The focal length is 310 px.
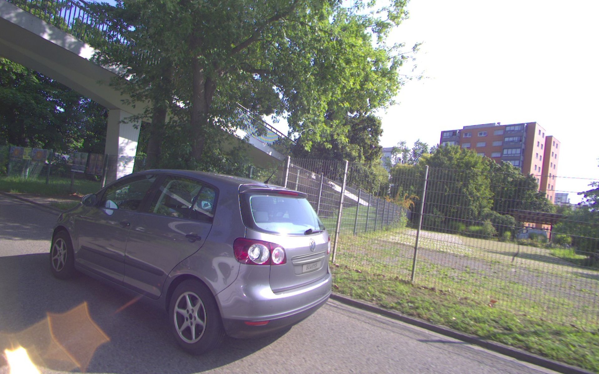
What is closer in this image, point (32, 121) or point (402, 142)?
point (32, 121)

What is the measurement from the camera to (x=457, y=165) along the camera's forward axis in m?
40.9

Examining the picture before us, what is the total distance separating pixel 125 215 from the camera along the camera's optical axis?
335 centimetres

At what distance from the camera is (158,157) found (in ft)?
31.3

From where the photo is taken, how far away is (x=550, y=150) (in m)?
76.9

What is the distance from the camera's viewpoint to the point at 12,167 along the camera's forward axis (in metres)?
17.6

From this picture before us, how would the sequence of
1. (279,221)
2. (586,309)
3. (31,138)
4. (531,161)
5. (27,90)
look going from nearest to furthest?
(279,221)
(586,309)
(27,90)
(31,138)
(531,161)

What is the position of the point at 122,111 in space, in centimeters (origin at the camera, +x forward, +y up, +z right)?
(1283, 338, -745)

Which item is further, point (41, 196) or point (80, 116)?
point (80, 116)

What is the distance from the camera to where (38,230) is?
661 centimetres

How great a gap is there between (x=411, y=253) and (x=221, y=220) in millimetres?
10273

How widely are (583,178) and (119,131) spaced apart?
571 inches

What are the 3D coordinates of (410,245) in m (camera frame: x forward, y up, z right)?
(14.33, -2.26, 5.12)

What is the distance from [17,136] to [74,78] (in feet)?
62.2

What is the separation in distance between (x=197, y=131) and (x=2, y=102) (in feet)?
78.5

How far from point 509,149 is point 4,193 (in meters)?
84.8

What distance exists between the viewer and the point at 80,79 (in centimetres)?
1130

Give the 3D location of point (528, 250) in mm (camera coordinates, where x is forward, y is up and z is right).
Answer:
(27379, -4718, 20233)

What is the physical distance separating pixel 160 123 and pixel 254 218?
27.2 feet

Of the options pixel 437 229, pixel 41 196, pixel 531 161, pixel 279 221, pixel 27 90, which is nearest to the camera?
pixel 279 221

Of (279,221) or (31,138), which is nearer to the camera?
(279,221)

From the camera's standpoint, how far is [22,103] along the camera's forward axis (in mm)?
20603

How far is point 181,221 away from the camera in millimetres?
2913
